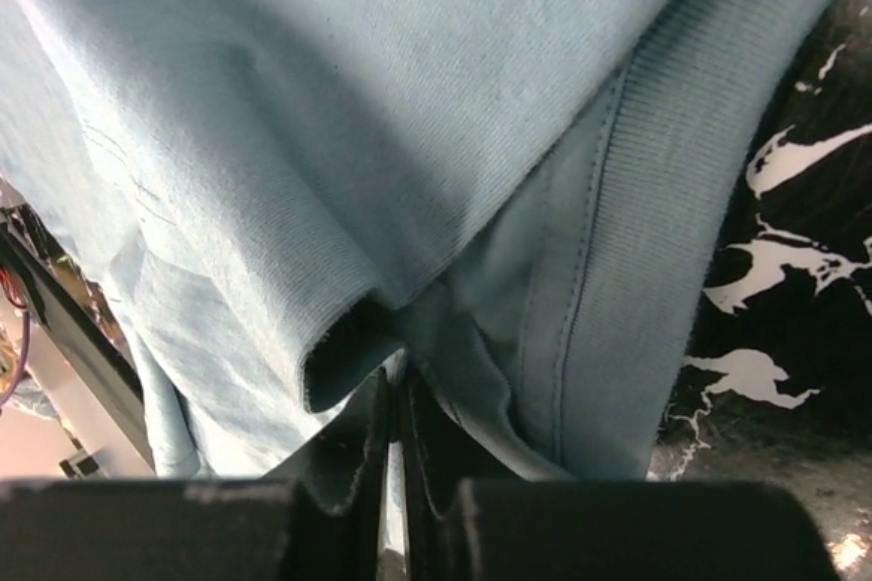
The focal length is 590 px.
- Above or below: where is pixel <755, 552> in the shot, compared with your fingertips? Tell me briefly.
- In the shot, pixel <755, 552> is below the fingertips.
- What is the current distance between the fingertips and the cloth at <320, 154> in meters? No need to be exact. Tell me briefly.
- The gap from the gripper tips to the cloth at <320, 154> is around 0.06 metres.
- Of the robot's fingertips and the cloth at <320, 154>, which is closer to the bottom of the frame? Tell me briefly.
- The robot's fingertips are closer to the bottom edge than the cloth at <320, 154>.
